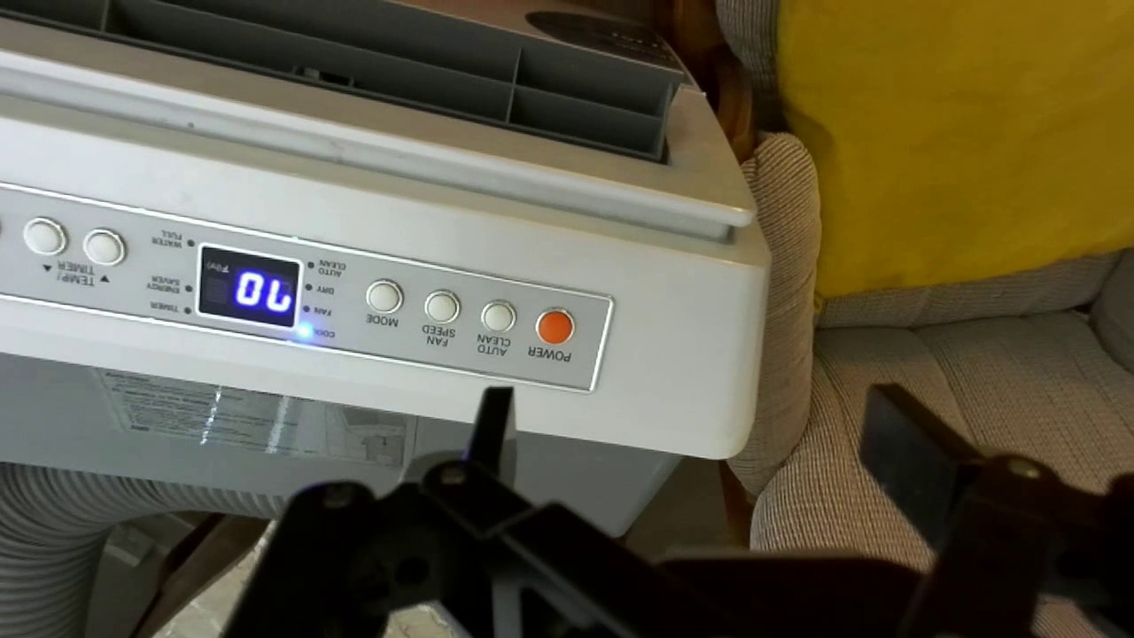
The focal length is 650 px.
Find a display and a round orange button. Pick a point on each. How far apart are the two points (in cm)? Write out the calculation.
Display: at (250, 282), depth ≈ 28.4 cm
Round orange button: at (556, 324), depth ≈ 30.4 cm
Offset in the image plane ≈ 13.5 cm
Depth offset = 30.4 − 28.4 = 2.0 cm
Distance = √(offset in the image plane² + depth offset²) = √(13.5² + 2.0²) = 13.6 cm
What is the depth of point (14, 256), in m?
0.271
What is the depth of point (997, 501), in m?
0.102
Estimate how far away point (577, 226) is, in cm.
29.4
